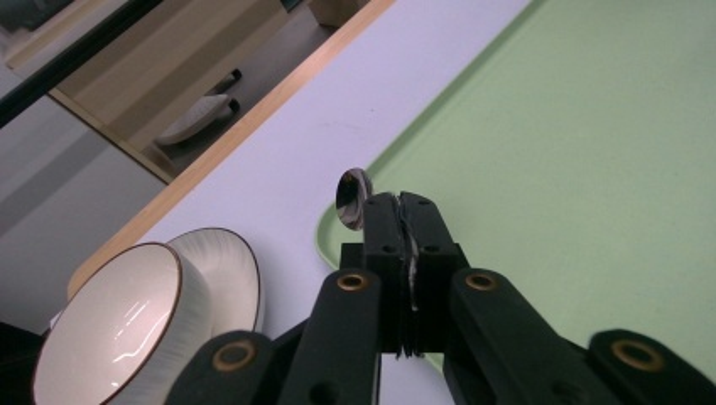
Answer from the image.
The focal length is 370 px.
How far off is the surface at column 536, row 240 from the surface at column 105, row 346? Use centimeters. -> 30.4 cm
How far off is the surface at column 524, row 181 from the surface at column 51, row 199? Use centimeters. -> 141.5 cm
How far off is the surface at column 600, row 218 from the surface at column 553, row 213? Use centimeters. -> 2.5 cm
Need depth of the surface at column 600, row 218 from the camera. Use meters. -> 0.211 m
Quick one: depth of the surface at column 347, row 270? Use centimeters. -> 7.8 cm
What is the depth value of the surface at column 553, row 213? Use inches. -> 8.9 in
